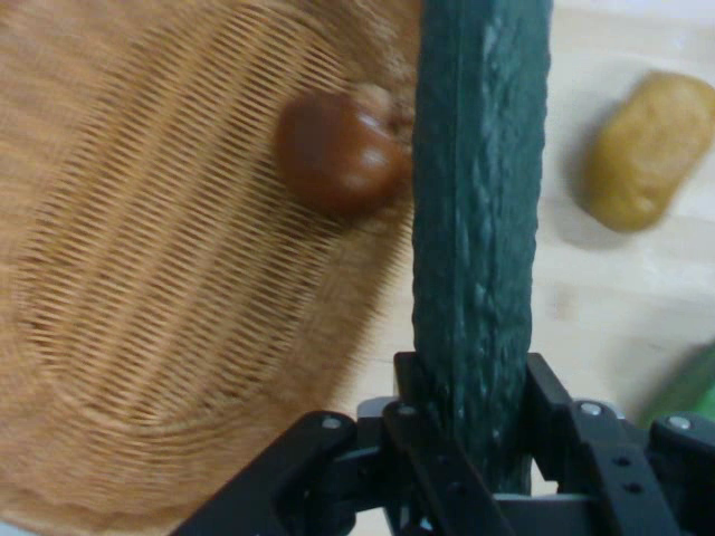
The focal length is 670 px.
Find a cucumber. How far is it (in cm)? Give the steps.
Location: (477, 223)
Endpoints: (414, 240), (534, 246)
Size in pixels = sqrt((534 - 414)^2 + (246 - 240)^2) = 120 px
True size ≈ 2.7 cm
Distance = focal length * true size / size in pixels = 670 * 2.7 / 120 = 15.1 cm
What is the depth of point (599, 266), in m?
0.392
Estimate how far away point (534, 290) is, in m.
0.391
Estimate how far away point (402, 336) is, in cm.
39.2
